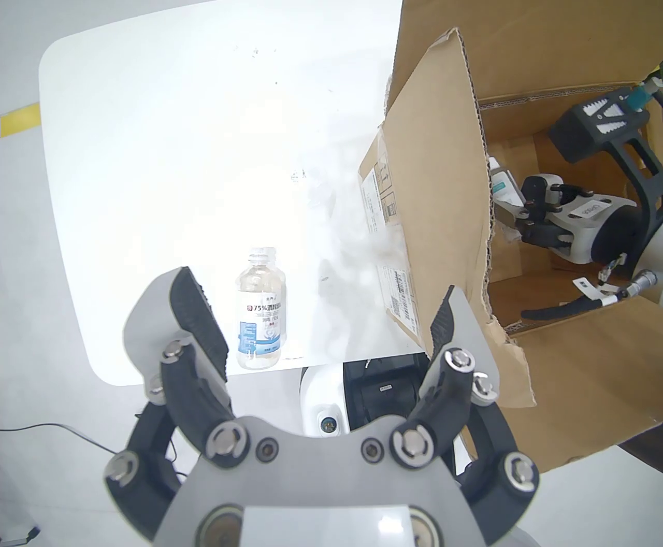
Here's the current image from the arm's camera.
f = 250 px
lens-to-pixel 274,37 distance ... 35 cm.
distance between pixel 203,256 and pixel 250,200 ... 12 cm.
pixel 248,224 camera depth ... 39 cm.
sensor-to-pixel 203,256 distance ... 39 cm.
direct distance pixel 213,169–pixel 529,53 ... 39 cm.
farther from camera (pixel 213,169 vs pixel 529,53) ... Pixel 213,169.
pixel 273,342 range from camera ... 33 cm.
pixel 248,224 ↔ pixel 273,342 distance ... 19 cm.
